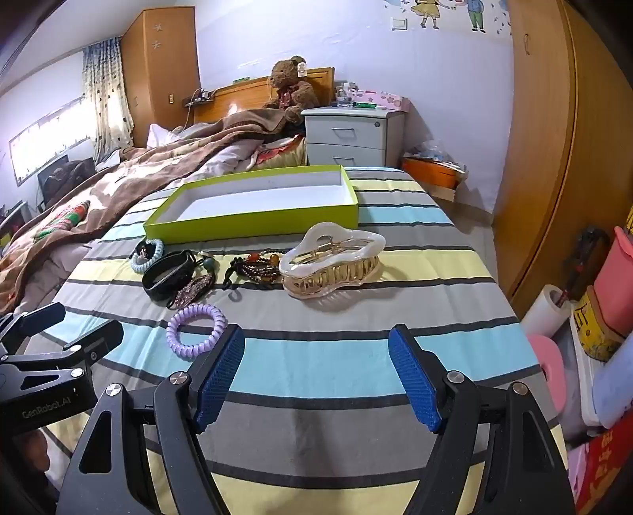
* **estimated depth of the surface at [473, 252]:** 23 centimetres
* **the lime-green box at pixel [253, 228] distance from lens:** 27 centimetres
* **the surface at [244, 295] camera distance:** 21 centimetres
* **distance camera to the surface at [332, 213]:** 26 centimetres
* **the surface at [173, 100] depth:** 156 centimetres
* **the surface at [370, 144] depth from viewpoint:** 93 centimetres
